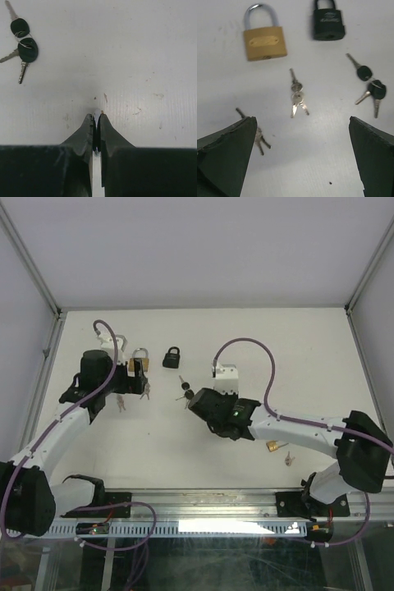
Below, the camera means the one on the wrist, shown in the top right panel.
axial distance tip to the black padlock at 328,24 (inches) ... 8
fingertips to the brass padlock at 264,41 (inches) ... 7
